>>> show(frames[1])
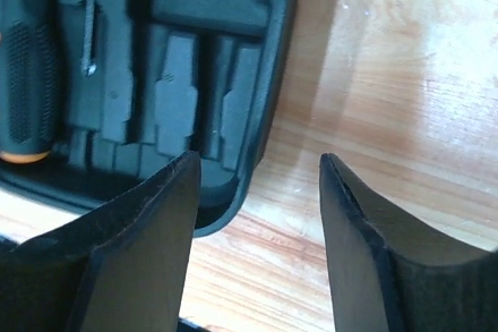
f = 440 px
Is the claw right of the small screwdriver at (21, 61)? Yep
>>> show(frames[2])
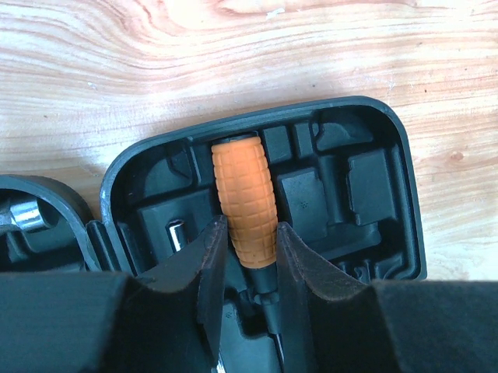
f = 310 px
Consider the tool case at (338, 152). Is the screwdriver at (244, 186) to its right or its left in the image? left
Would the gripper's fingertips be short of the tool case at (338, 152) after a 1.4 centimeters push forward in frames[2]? Yep
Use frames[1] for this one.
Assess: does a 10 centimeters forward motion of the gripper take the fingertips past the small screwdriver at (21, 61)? Yep
